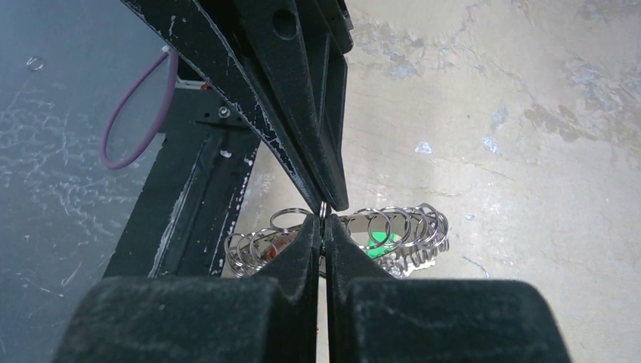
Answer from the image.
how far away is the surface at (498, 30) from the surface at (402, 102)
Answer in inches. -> A string stretched from the surface at (402, 102) to the surface at (498, 30) would measure 6.6 inches.
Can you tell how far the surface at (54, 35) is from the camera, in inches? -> Measured from the camera, the surface at (54, 35) is 18.0 inches away.
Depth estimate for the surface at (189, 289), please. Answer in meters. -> The distance from the camera to the surface at (189, 289) is 0.034 meters.
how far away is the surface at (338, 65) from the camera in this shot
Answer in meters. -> The surface at (338, 65) is at a depth of 0.165 meters.
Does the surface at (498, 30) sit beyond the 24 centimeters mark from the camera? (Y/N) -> Y
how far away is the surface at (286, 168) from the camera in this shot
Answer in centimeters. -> From the lens, the surface at (286, 168) is about 13.6 centimeters away.
